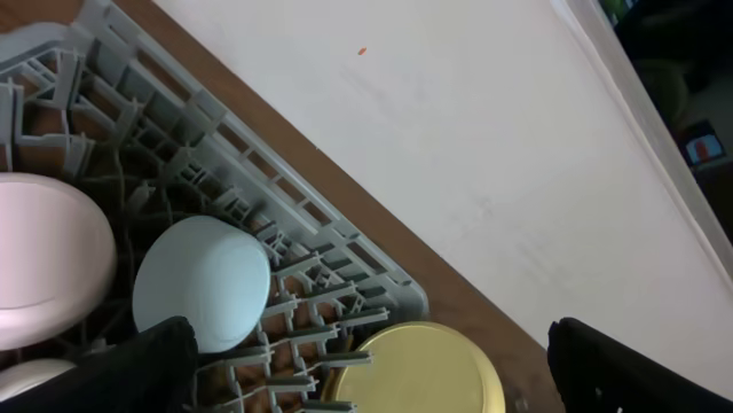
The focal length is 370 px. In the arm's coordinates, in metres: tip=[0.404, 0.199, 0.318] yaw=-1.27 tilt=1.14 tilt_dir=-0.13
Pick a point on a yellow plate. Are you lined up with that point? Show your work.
Yellow plate: at (431, 373)
Going straight down, the gripper lands at: (109, 385)
Error right in the image ≈ 0.261 m
Error up in the image ≈ 0.022 m
Image right, in the arm's axes = (cos(yaw), sin(yaw)) = (cos(-1.27), sin(-1.27)) = (0.296, -0.955)
Image up, in the arm's axes = (-sin(yaw), cos(yaw)) = (0.955, 0.296)
Move = error right × image right + error up × image up = 0.261 × (0.296, -0.955) + 0.022 × (0.955, 0.296) = (0.098, -0.243) m
New position = tip + move = (0.404, 0.199) + (0.098, -0.243) = (0.502, -0.044) m
Distance to move = √(0.098² + (-0.243)²) = 0.262 m
Lined up (within 0.02 m)? 0.262 ≥ 0.02, so no
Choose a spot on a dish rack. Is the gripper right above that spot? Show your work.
Dish rack: at (116, 125)
Going straight down, the gripper lands at: (109, 385)
Error right in the image ≈ -0.065 m
Error up in the image ≈ 0.218 m
Image right, in the arm's axes = (cos(yaw), sin(yaw)) = (cos(-1.27), sin(-1.27)) = (0.296, -0.955)
Image up, in the arm's axes = (-sin(yaw), cos(yaw)) = (0.955, 0.296)
Move = error right × image right + error up × image up = -0.065 × (0.296, -0.955) + 0.218 × (0.955, 0.296) = (0.189, 0.127) m
New position = tip + move = (0.404, 0.199) + (0.189, 0.127) = (0.593, 0.326) m
Distance to move = √(0.189² + 0.127²) = 0.228 m
Lined up (within 0.02 m)? 0.228 ≥ 0.02, so no
